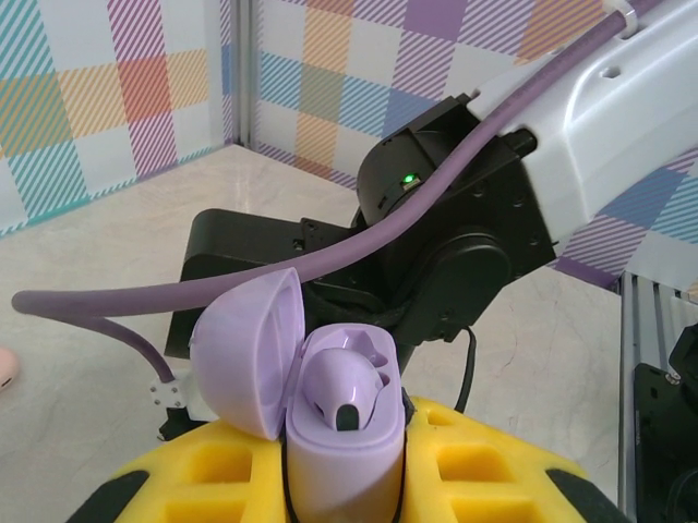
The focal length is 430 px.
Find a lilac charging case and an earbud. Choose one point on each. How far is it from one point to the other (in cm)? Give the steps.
Lilac charging case: at (251, 353), depth ≈ 6.3 cm
Earbud: at (343, 384), depth ≈ 6.8 cm
Offset in the image plane ≈ 1.5 cm
Depth offset = 6.8 - 6.3 = 0.5 cm
Distance = sqrt(offset in the image plane^2 + depth offset^2) = sqrt(1.5^2 + 0.5^2) = 1.6 cm
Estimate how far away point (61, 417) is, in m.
0.353
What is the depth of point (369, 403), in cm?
6.9
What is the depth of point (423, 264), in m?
0.158
